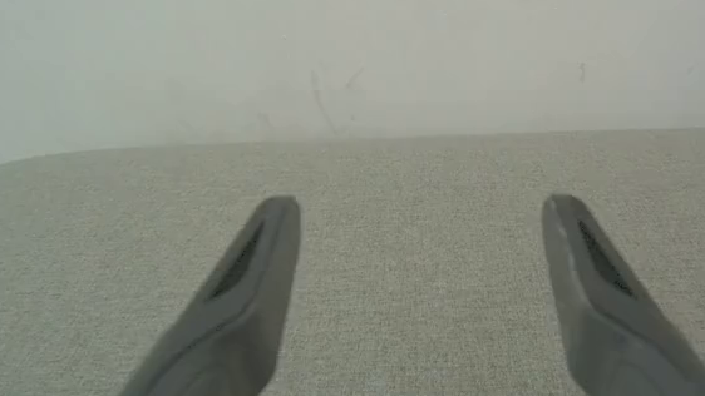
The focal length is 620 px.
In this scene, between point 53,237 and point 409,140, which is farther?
point 409,140

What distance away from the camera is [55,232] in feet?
1.324

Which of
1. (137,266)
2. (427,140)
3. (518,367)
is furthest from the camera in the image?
(427,140)

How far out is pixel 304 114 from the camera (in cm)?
65.5

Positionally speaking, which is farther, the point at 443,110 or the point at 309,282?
the point at 443,110

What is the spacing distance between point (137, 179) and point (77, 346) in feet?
0.570

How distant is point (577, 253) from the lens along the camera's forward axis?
8.8cm

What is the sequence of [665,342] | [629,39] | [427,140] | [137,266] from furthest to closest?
1. [629,39]
2. [427,140]
3. [137,266]
4. [665,342]

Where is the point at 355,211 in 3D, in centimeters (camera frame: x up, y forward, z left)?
(-0.7, 37.0, -0.2)

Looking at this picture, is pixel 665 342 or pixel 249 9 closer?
pixel 665 342

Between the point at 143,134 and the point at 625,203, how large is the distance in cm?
52.2

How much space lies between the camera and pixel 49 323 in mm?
321

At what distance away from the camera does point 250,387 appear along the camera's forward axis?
8.5 cm

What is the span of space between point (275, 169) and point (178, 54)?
26.0cm

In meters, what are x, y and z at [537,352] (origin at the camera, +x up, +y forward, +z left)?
(-0.065, 0.252, -0.077)

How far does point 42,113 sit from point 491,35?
47.8cm

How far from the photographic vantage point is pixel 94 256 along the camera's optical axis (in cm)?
37.0

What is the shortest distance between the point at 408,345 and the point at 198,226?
168mm

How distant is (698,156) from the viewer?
38.7cm

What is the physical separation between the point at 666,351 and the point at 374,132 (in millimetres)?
592

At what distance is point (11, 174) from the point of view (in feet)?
1.664

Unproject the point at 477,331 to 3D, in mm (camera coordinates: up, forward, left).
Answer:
(-59, 268, -55)

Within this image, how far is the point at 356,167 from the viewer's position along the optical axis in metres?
0.430
